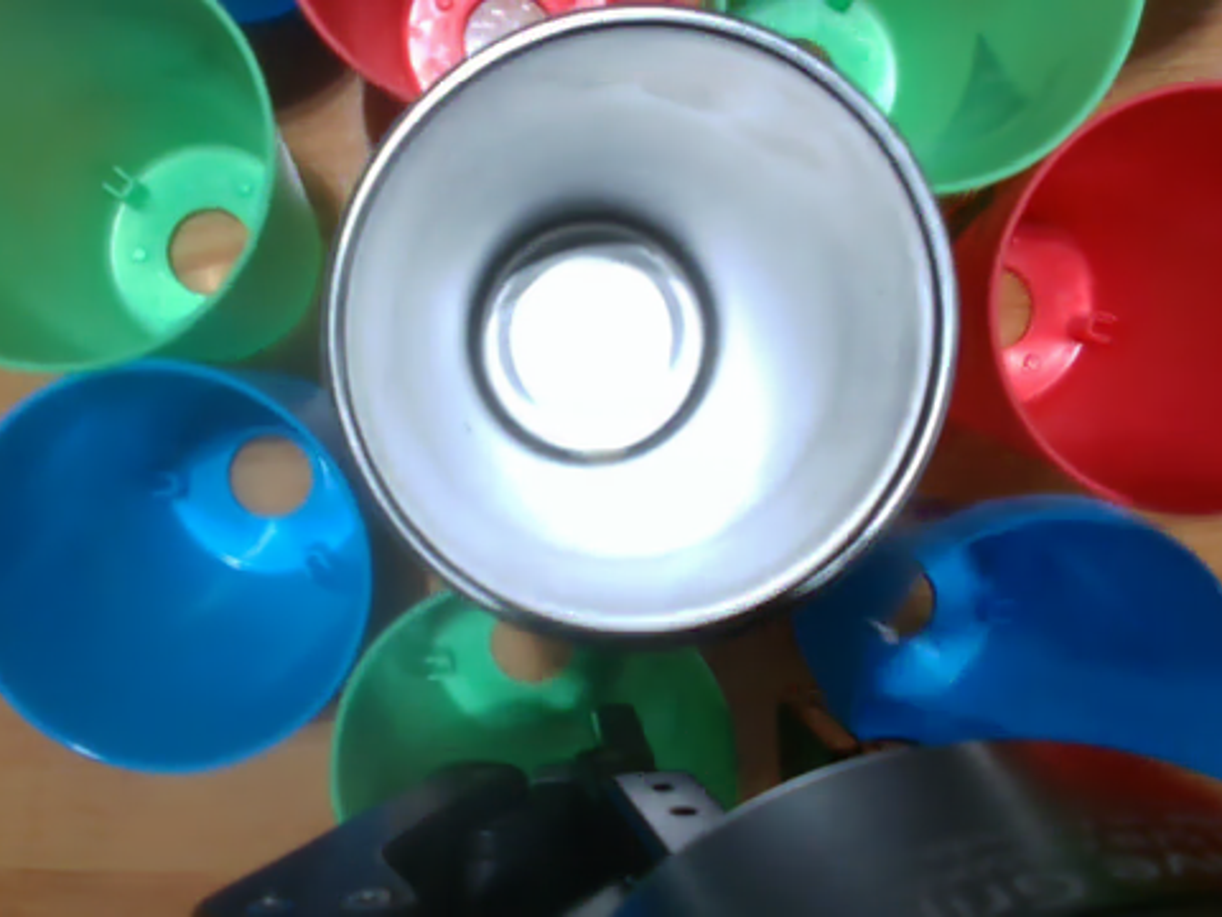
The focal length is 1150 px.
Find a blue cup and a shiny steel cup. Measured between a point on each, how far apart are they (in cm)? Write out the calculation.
Blue cup: pixel (164, 607), depth: about 27.0 cm
Shiny steel cup: pixel (640, 296), depth: about 29.5 cm
Offset in the image plane: about 13.7 cm
Depth offset = 29.5 - 27.0 = 2.5 cm
Total distance = sqrt(offset in the image plane^2 + depth offset^2) = sqrt(13.7^2 + 2.5^2) = 13.9 cm
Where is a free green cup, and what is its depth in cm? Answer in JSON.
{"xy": [986, 72], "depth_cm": 24.7}
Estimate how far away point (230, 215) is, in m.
0.295
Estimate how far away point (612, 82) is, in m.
0.181
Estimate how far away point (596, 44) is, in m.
0.168
